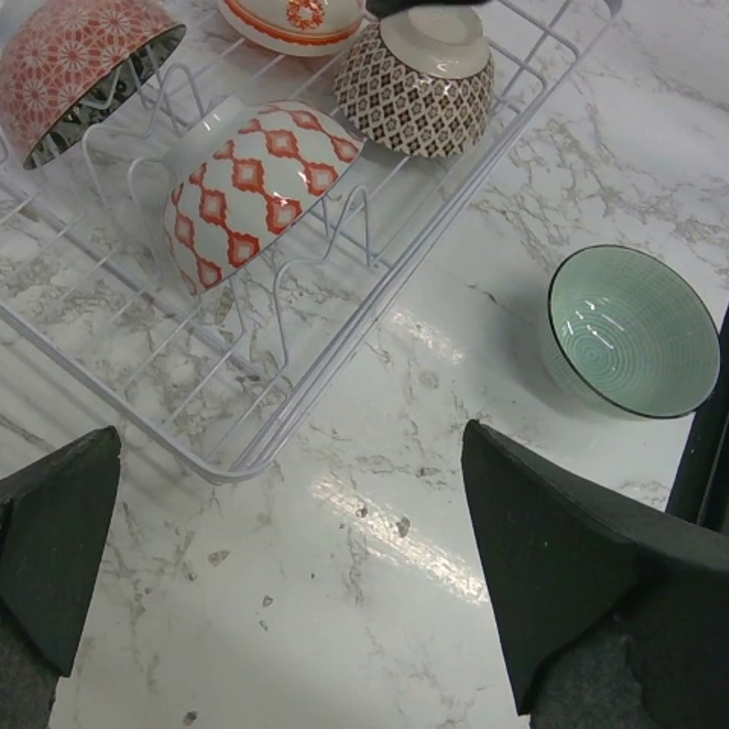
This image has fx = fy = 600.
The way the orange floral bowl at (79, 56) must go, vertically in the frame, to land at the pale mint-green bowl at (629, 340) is down.
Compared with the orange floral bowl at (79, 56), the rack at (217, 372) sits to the right in the photo.
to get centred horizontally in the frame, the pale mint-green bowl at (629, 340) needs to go left.
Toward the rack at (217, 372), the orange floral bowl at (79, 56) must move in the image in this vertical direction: down.
